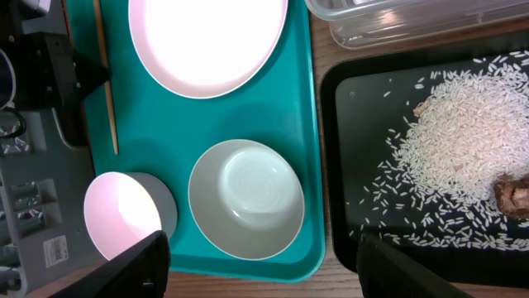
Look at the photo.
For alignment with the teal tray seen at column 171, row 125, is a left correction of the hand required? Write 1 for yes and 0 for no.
1
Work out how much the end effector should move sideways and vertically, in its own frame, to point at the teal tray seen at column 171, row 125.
left by 11.4 cm, then down by 4.1 cm
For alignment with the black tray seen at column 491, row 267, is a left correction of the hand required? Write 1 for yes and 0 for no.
0
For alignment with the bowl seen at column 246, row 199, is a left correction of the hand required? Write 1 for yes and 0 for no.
1
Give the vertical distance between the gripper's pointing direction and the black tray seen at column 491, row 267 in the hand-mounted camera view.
down by 12.4 cm
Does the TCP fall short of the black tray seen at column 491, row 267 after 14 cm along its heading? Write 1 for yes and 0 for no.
0
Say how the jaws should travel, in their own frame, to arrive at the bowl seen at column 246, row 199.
left by 1.9 cm, then down by 10.9 cm, then forward by 18.1 cm
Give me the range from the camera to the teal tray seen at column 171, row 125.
33.2 cm
